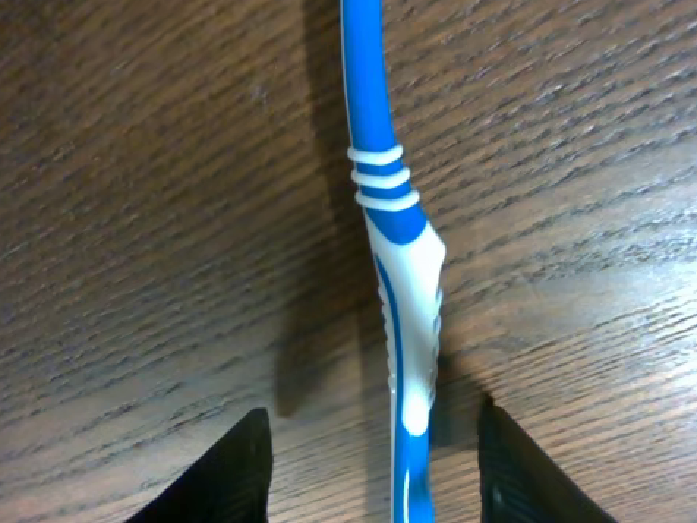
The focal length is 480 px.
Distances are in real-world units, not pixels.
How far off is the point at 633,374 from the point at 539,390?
0.70 inches

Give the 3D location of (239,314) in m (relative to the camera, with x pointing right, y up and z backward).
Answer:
(-0.022, -0.010, -0.095)

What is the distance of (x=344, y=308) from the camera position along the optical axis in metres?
0.092

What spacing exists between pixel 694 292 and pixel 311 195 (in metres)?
0.070

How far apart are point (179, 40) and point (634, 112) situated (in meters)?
0.073

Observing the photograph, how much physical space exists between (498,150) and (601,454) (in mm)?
68

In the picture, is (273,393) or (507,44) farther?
(273,393)

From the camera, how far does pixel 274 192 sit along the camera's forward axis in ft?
0.278

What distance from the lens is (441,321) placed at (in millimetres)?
89

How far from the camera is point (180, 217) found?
8.9 centimetres

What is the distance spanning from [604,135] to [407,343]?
0.152 ft

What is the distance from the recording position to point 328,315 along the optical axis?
0.304ft

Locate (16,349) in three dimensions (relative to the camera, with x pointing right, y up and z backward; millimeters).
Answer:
(-72, -19, -105)

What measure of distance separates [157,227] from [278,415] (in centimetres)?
4.7

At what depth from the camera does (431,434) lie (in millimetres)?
100

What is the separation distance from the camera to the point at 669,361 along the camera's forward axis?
87 millimetres

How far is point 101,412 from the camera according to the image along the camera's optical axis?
109 millimetres

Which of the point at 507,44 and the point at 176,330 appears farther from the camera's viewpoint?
the point at 176,330

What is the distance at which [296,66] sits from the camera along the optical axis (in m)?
0.076

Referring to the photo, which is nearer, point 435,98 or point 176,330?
point 435,98

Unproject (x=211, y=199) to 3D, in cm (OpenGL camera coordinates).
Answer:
(-2.5, 1.1, -8.7)
